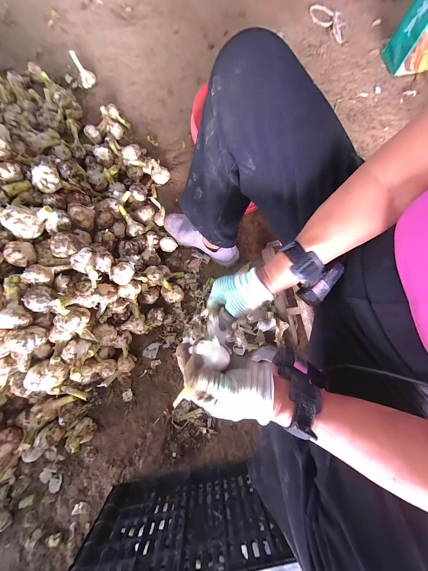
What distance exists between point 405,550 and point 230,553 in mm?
248

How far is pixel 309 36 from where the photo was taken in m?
0.82

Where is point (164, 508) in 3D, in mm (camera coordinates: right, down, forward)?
(-101, 456, 408)

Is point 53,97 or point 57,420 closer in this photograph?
point 57,420

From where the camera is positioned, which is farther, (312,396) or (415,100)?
(415,100)

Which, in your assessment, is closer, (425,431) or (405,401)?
(425,431)

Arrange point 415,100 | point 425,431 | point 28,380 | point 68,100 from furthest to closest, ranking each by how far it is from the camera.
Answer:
1. point 415,100
2. point 68,100
3. point 28,380
4. point 425,431

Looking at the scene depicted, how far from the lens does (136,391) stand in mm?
523

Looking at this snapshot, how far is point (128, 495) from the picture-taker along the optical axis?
0.43 metres

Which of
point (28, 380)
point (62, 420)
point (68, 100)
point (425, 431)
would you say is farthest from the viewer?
point (68, 100)

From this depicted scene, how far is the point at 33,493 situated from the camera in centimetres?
46.9

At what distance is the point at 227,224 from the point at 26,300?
16.33 inches

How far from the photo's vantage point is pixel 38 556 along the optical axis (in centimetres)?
44.9

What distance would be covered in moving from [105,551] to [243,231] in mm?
737

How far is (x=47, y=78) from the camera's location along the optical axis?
0.67 meters

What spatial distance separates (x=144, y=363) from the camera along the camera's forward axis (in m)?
0.54

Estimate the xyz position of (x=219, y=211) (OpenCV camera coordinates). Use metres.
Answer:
(0.011, -0.155, 0.419)

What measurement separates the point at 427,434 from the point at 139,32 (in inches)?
56.17

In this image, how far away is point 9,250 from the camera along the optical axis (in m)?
0.38

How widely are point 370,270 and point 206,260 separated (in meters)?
0.41

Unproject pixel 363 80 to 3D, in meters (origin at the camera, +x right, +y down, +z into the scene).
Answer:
(0.582, -0.798, 0.778)

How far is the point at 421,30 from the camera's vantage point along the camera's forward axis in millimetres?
689

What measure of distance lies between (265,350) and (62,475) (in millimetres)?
579
